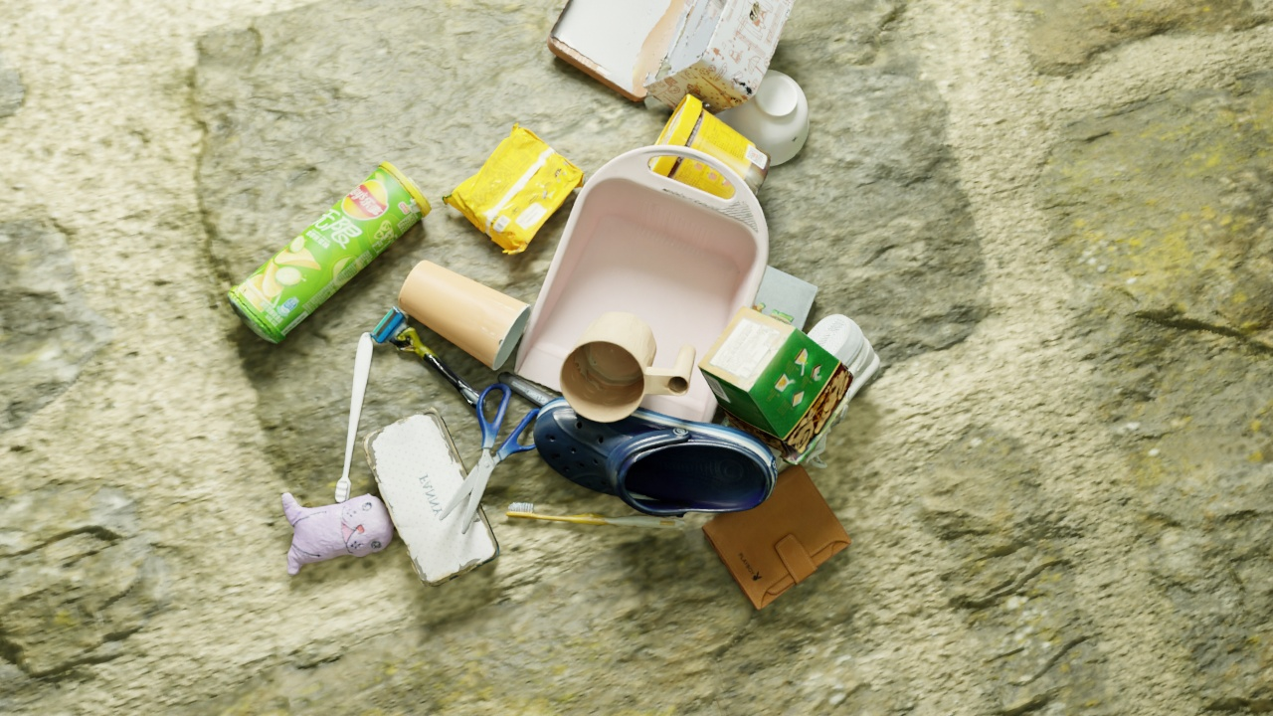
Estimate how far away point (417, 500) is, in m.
0.899
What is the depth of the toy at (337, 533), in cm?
91.6
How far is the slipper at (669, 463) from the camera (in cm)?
90.7
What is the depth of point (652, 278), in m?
0.864
